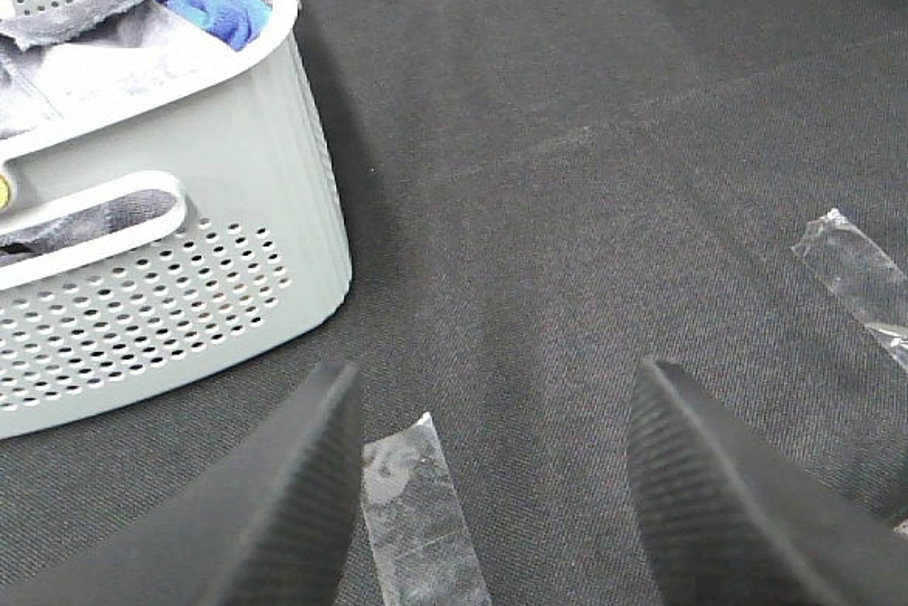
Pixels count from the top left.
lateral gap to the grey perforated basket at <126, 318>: left by 16.9 cm
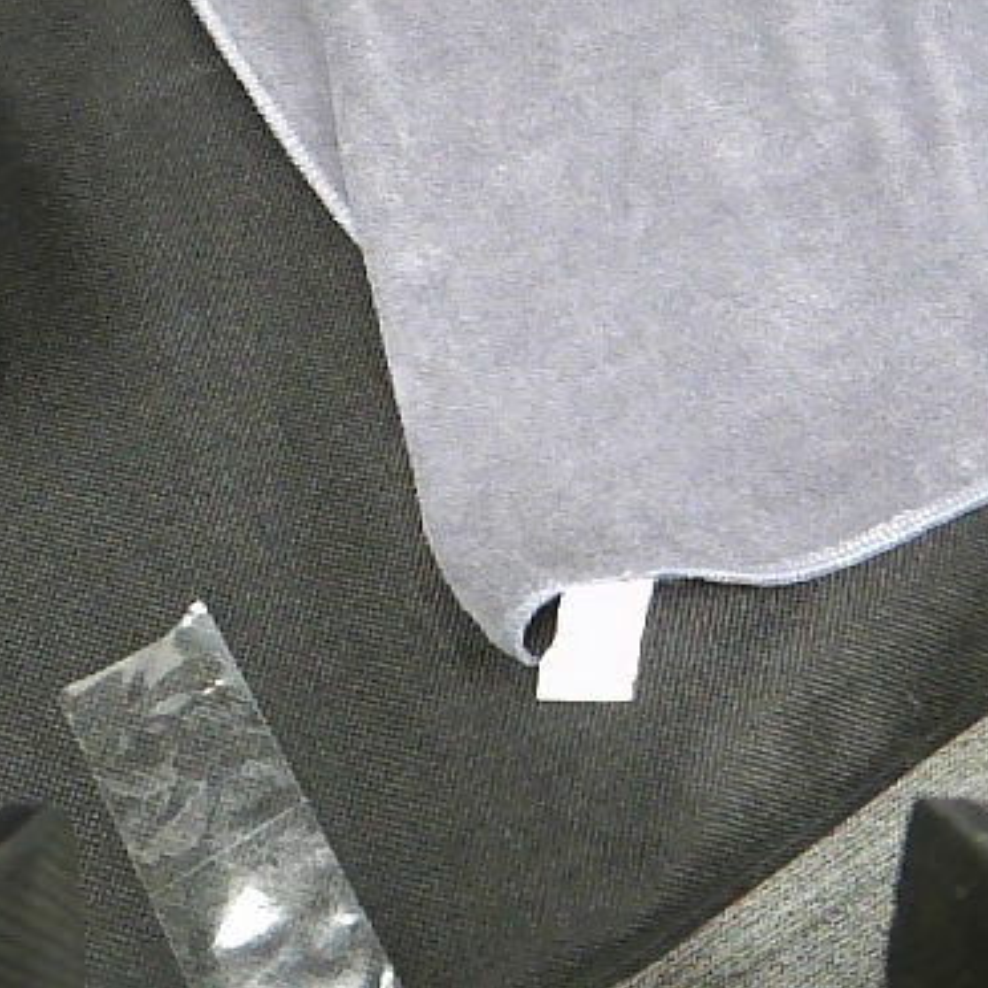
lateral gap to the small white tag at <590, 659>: right by 3.2 cm
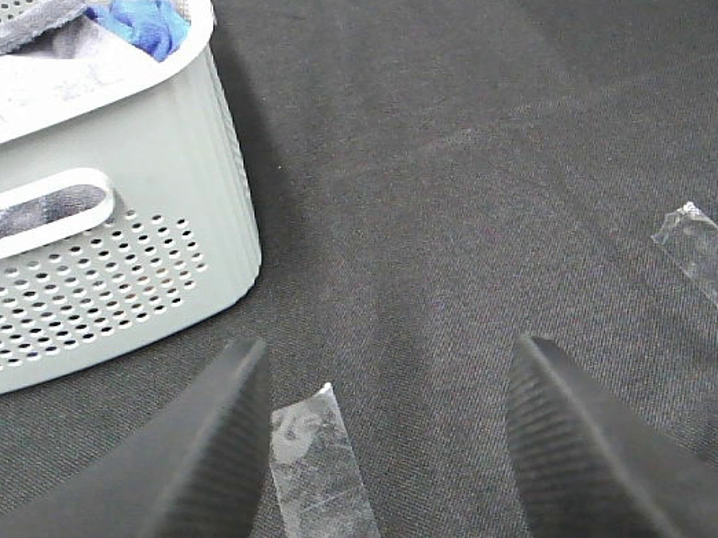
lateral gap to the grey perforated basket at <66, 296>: left by 16.7 cm
